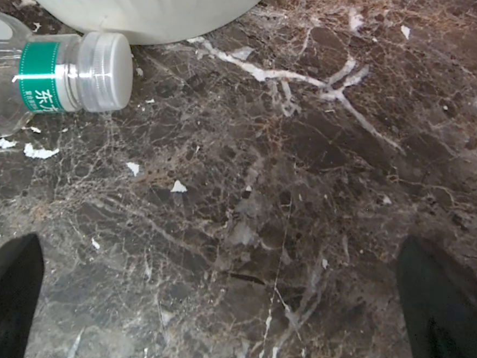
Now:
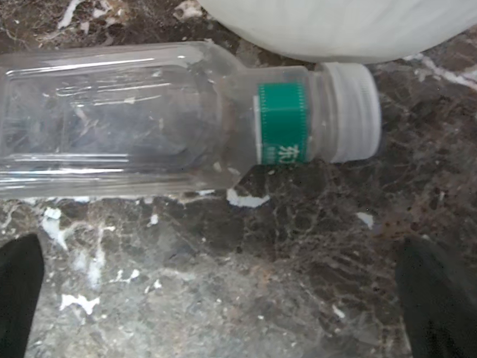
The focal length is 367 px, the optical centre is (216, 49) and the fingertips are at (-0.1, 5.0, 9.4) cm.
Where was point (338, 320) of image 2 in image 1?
[93, 251]
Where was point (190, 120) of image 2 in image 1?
out of view
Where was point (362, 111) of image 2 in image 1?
[103, 65]
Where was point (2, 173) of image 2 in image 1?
out of view
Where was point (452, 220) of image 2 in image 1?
[201, 168]
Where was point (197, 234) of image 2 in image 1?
out of view
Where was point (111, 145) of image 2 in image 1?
out of view
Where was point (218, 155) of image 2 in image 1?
out of view
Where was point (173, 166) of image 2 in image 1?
out of view
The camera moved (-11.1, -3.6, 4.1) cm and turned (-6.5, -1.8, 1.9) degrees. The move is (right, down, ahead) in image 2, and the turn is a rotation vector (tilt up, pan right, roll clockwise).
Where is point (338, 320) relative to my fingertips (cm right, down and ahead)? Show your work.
Match in image 1: (93, 251)
Lens distortion: small
Corrected for the turn = (93, 251) rotated by (6.5, 1.8, -1.9) degrees = (118, 202)
Shift in x = 118 - 338 = -220 px
Pixels from centre = 118 - 216 = -98 px
Depth = (focal length * move right - pixels from centre * move ahead) / shift = (367 * (-11.1) - (-98) * 4.1) / (-220) = (-4073.7 - (-401.8)) / (-220) = -3671.9 / (-220) = 16.7 cm
Right of the camera ~ 5.6 cm
Down from the camera ~ 11.6 cm
From the fingertips = (right, down, depth) - fingertips = (5.6, 11.6, 16.7) - (-0.1, 5.0, 9.4) = (5.7, 6.6, 7.3) cm
Between the fingers? no
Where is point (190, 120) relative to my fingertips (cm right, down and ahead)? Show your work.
Match in image 1: out of view, so can't triangulate
Depth ~ 14.6 cm
Right of the camera ~ -1.0 cm
Down from the camera ~ 2.6 cm
From the fingertips = (right, down, depth) - fingertips = (-1.0, 2.6, 14.6) - (-0.1, 5.0, 9.4) = (-0.9, -2.4, 5.2) cm
Between the fingers? no
